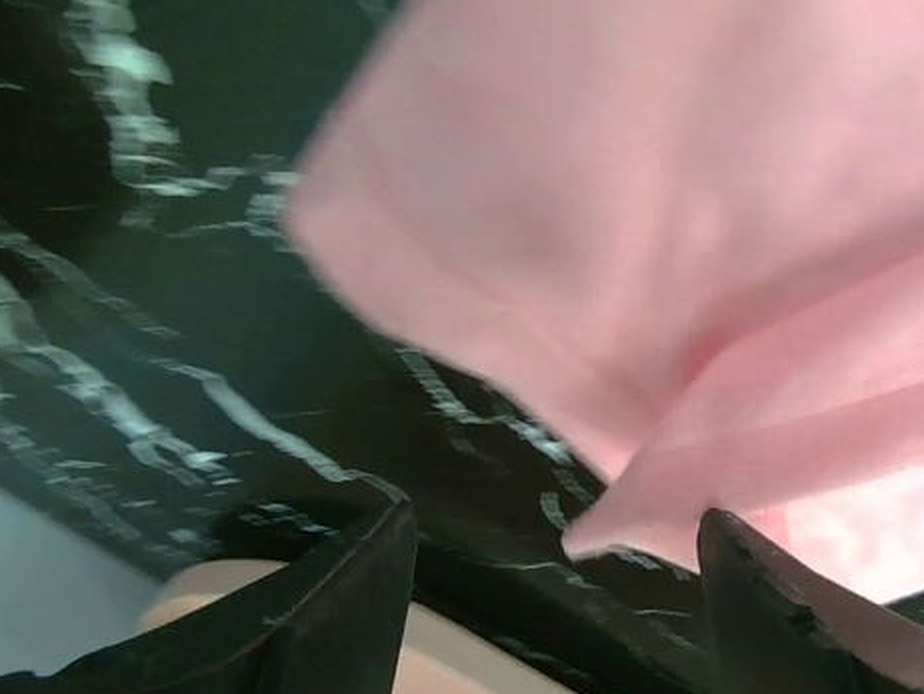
### Does the direction the gripper faces take it within 1.4 inches of the pink cloth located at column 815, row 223? Return JSON.
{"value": false}

### Question for the scene: gripper goes 0.73 inches ahead in its facing direction — is the pink cloth still beyond it? Return JSON.
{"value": true}

